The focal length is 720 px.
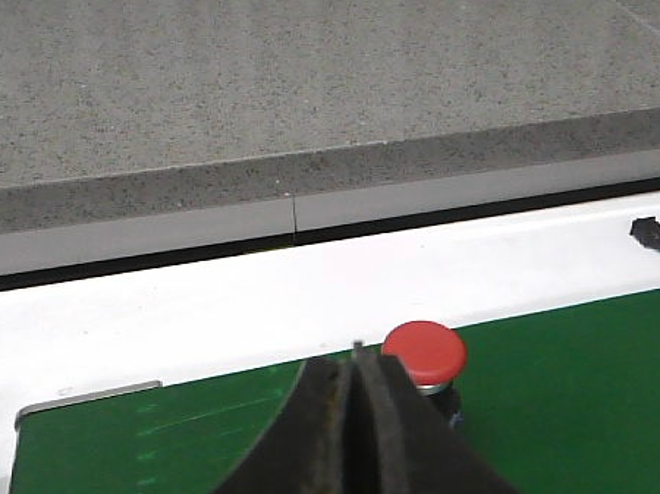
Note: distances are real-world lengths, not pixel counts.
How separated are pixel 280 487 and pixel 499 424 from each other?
0.336m

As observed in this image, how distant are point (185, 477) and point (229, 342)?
170mm

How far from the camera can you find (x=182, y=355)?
0.529m

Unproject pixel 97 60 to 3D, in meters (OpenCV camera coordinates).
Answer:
(-0.218, -0.175, 0.688)

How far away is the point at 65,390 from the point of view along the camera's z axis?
508 millimetres

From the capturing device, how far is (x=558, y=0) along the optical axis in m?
0.767

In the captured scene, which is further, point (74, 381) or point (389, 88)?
point (389, 88)

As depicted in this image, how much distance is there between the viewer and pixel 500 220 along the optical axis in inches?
24.83

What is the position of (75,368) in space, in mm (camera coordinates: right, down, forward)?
(-181, 87, 523)

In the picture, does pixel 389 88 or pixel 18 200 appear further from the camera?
pixel 389 88

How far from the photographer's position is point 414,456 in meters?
0.080

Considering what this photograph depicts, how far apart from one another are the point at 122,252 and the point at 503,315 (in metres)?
0.310

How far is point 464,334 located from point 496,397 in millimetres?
49

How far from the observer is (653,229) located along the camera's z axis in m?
0.602

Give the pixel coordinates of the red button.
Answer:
(423,358)

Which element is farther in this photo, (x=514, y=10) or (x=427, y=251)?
(x=514, y=10)

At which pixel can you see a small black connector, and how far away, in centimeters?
[650,230], 60.1 centimeters

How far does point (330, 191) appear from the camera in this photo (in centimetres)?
58.5

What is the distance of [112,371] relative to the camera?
0.521m
